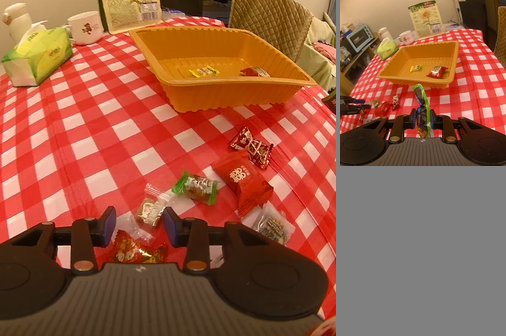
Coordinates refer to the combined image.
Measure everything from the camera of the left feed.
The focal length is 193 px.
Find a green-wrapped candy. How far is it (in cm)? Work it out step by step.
Position in the image: (195, 187)
Edge pixels: (192, 199), (200, 176)
Size in the image = sqrt((200 - 192)^2 + (199 - 176)^2) = 24 px
Real size: about 2.3 cm
Distance = focal length * real size / size in the image = 193 * 2.3 / 24 = 18.5 cm
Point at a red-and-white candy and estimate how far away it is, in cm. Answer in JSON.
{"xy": [252, 147], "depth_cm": 19.3}
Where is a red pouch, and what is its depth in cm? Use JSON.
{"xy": [242, 183], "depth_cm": 15.9}
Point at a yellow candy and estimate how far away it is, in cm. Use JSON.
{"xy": [203, 70], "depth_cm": 27.9}
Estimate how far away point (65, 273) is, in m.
0.055
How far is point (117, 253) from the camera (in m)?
0.145
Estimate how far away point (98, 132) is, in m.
0.237
